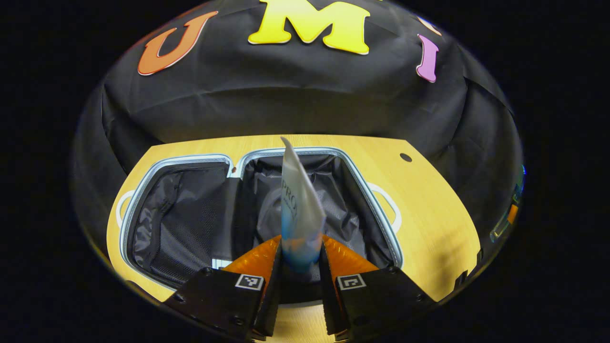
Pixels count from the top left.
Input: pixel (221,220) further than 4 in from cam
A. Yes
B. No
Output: A.
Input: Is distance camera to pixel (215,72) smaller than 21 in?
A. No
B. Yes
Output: B.
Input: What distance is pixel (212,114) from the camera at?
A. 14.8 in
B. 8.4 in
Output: A.
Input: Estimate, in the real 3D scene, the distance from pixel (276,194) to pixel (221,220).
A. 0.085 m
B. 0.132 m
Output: B.
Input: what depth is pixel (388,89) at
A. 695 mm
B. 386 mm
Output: B.
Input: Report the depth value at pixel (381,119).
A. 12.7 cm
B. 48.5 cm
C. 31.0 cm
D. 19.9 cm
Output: B.
